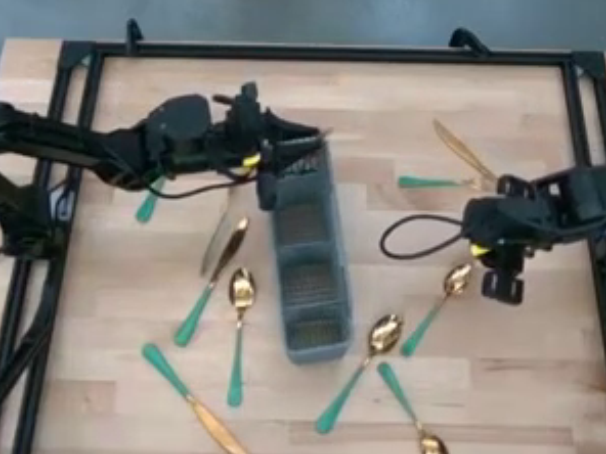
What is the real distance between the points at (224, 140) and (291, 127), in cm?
9.8
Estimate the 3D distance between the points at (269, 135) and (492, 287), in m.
0.37
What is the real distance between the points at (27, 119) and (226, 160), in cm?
24.7
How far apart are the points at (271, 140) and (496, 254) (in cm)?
35.3
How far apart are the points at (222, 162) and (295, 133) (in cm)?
11.5
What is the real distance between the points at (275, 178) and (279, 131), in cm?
9.3
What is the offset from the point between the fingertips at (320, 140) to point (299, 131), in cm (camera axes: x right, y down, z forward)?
-2.9, -1.1, -0.4
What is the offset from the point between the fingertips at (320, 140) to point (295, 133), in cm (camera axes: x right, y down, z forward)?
-3.4, -0.9, 0.1
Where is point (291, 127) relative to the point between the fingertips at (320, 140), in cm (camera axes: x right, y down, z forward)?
-4.0, -1.7, -1.0
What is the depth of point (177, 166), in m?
0.85
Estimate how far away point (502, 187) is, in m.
0.93
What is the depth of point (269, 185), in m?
0.83
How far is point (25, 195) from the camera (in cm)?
90.5
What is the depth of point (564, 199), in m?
0.76
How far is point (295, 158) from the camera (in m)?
0.90
